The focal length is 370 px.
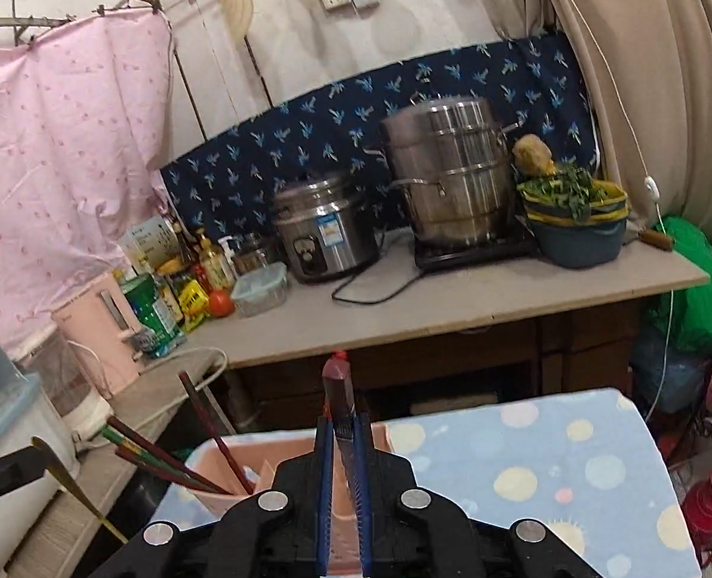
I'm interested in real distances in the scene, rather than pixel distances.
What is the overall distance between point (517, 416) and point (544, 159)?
2.157ft

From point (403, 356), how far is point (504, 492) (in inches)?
17.88

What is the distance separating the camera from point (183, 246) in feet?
3.686

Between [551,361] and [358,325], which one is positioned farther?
[551,361]

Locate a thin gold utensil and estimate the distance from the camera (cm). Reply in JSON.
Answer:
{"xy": [71, 482], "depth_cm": 14.1}

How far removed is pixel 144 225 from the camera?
1119 mm

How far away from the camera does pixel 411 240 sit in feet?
3.596

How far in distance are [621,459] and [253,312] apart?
2.763ft

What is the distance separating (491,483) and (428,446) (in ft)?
0.329

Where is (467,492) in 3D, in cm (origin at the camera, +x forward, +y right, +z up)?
(33.9, 12.1, -21.3)

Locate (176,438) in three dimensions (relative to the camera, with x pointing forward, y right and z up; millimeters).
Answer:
(700, -397, -320)

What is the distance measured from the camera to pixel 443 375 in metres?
0.784

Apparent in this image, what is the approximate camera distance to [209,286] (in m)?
1.104

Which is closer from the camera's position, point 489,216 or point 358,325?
point 358,325

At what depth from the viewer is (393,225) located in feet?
3.929

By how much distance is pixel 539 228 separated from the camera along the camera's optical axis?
2.238 feet

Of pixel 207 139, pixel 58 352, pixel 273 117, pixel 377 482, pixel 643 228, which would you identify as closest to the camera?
pixel 377 482

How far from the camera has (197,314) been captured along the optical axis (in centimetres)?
99.2
